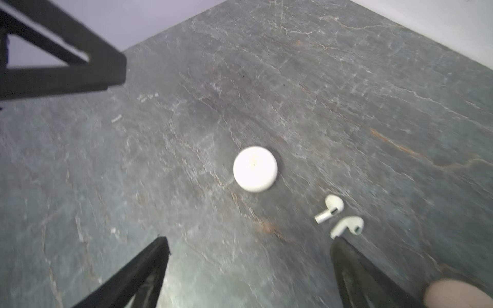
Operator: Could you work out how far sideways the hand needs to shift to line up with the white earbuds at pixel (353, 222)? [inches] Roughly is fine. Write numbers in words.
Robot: Right by four inches.
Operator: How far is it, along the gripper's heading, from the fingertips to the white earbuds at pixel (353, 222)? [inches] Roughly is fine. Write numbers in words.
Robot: Two inches.
